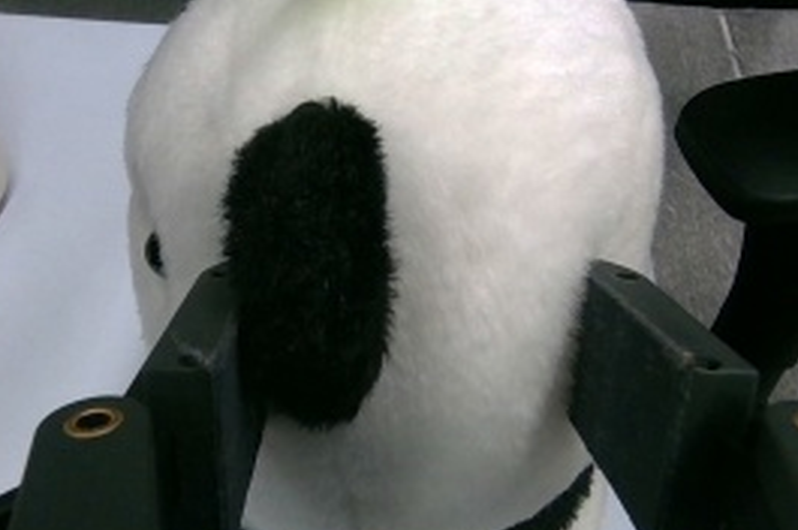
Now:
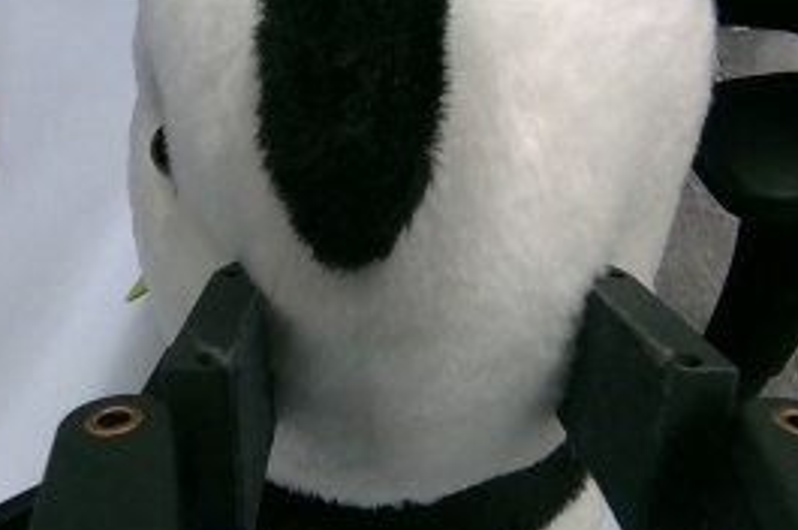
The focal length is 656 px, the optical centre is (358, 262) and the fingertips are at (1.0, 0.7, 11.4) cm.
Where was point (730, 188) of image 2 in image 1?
[732, 192]
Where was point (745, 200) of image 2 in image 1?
[746, 204]
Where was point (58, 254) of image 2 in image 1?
[79, 284]
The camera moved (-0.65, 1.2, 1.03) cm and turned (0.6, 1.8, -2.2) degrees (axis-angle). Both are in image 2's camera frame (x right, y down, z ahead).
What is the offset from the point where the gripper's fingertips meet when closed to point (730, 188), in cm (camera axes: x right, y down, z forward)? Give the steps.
In image 1: (732, 192)
Lens distortion: small
Without the rotation = (732, 192) rotated by (-0.6, -1.8, 2.2) degrees = (707, 214)
Parallax in y = 214 - 188 = 26 px
Pixels from centre = 214 - 262 = -48 px
Depth = (focal length * move down - pixels from centre * move ahead) / parallax = (656 * 1.2 - (-48) * 1.03) / 26 = (787.2 - (-49.44)) / 26 = 836.64 / 26 = 32.2 cm
Right of the camera: about 18.4 cm
Down from the camera: about -3.7 cm
Offset = (right, down, depth) - fingertips = (18.4, -3.7, 32.2) - (1.0, 0.7, 11.4) = (17.4, -4.4, 20.8) cm
Would closing now pinch that exact spot? no
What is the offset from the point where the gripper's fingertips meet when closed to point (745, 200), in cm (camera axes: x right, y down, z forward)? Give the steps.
In image 1: (746, 204)
Lens distortion: small
Without the rotation = (746, 204) rotated by (-0.6, -1.8, 2.2) degrees = (720, 226)
Parallax in y = 226 - 200 = 26 px
Pixels from centre = 226 - 262 = -36 px
Depth = (focal length * move down - pixels from centre * move ahead) / parallax = (656 * 1.2 - (-36) * 1.03) / 26 = (787.2 - (-37.08)) / 26 = 824.28 / 26 = 31.7 cm
Right of the camera: about 18.9 cm
Down from the camera: about -3.0 cm
Offset = (right, down, depth) - fingertips = (18.9, -3.0, 31.7) - (1.0, 0.7, 11.4) = (17.9, -3.7, 20.3) cm
Would closing now pinch that exact spot? no
